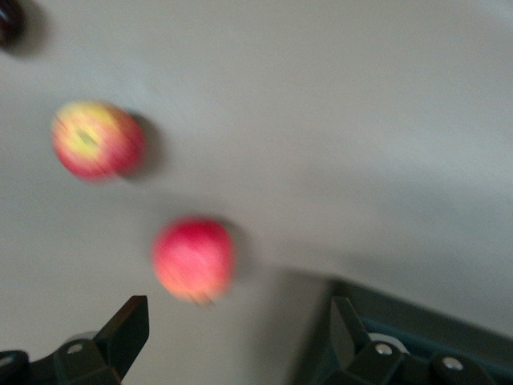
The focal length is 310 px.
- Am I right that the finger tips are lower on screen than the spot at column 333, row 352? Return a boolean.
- False.
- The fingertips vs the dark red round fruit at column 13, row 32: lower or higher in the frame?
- The fingertips are lower in the frame.
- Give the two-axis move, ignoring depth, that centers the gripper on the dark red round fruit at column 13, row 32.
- To center the dark red round fruit at column 13, row 32 on the tool axis, the gripper moves 23.3cm left and 21.1cm up.
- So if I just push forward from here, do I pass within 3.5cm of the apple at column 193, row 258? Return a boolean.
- False
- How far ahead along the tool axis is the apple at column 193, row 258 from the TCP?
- Ignoring sideways offset, the apple at column 193, row 258 is ahead of the fingertips along the gripper's pointing direction by 11.5cm.
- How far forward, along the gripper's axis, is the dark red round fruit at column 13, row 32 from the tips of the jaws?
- The forward offset of the dark red round fruit at column 13, row 32 from the gripper's fingertips along the gripper's axis is 16.1cm.
